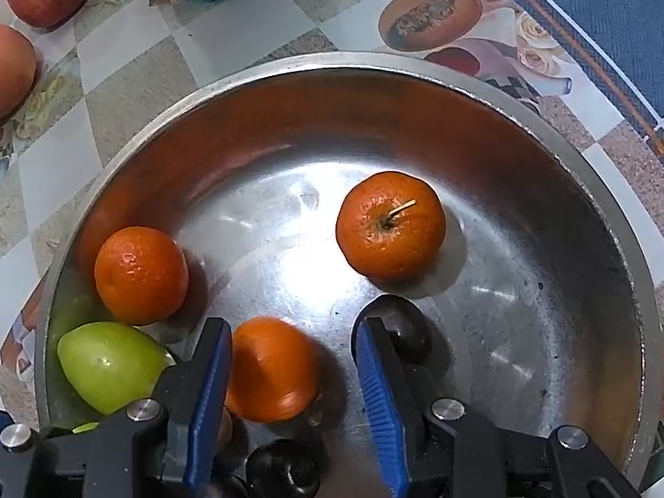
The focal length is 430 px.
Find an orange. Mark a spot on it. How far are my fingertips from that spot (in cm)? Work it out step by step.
Where the fingertips would meet: at (293, 338), depth ≈ 12.9 cm
Orange: at (139, 265), depth ≈ 15.3 cm
Ahead = object depth - fingertip depth = 15.3 - 12.9 = 2.4 cm
Right of the fingertips ≈ -5.8 cm
Down from the fingertips ≈ -2.0 cm
Distance = √(ahead² + right² + down²) = √(2.4² + (-5.8)² + (-2.0)²) = 6.6 cm
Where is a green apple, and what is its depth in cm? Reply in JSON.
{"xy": [112, 362], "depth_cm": 14.4}
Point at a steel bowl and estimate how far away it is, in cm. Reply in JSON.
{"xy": [537, 293], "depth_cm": 13.2}
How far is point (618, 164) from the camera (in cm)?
13.4
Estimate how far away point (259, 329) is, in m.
0.135
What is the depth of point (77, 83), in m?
0.245
